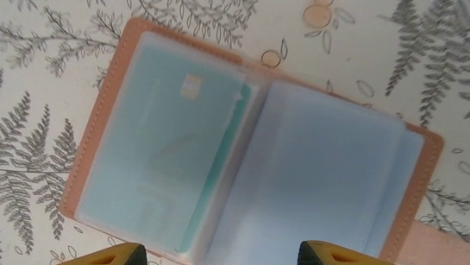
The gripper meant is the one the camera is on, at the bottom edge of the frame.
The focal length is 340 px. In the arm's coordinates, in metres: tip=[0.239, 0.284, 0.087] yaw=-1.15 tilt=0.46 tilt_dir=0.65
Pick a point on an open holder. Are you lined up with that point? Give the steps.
Open holder: at (247, 161)
Where the gripper would land: (238, 205)
Error right in the picture ≈ 0.005 m
Error up in the picture ≈ 0.021 m
Picture right, in the arm's axes = (cos(yaw), sin(yaw)) = (cos(-1.15), sin(-1.15)) = (0.408, -0.913)
Picture up, in the arm's axes = (-sin(yaw), cos(yaw)) = (0.913, 0.408)
Move = error right × picture right + error up × picture up = 0.005 × (0.408, -0.913) + 0.021 × (0.913, 0.408) = (0.021, 0.004) m
Target = tip + move = (0.239, 0.284) + (0.021, 0.004) = (0.260, 0.288) m
Distance to move = √(0.021² + 0.004²) = 0.021 m
Lined up (within 0.02 m)? 0.021 ≥ 0.02, so no
